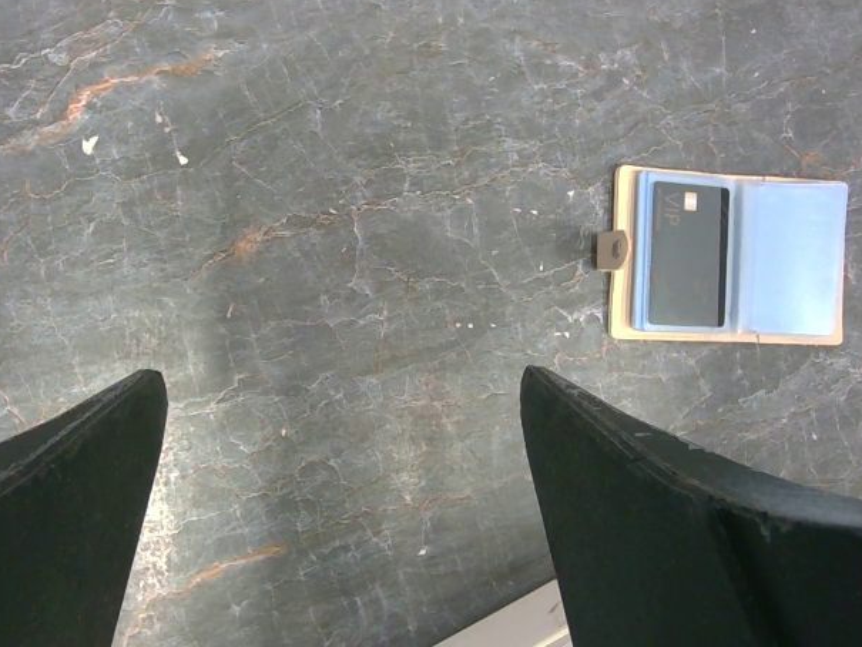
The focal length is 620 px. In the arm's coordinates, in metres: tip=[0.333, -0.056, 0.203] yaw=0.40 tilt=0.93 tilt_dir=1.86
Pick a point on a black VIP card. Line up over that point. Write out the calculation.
Black VIP card: pixel (688, 241)
Where the gripper would land: (291, 354)
Offset right in the picture ≈ 0.240 m
Offset up in the picture ≈ 0.066 m
Picture right, in the arm's axes = (cos(yaw), sin(yaw)) = (cos(0.40), sin(0.40)) = (0.921, 0.389)
Picture up, in the arm's axes = (-sin(yaw), cos(yaw)) = (-0.389, 0.921)
Move = offset right × picture right + offset up × picture up = 0.240 × (0.921, 0.389) + 0.066 × (-0.389, 0.921) = (0.195, 0.154) m
New position = tip + move = (0.333, -0.056) + (0.195, 0.154) = (0.528, 0.098) m
Distance to move = √(0.195² + 0.154²) = 0.248 m
Lined up to begin with (within 0.02 m)? 0.248 ≥ 0.02, so no
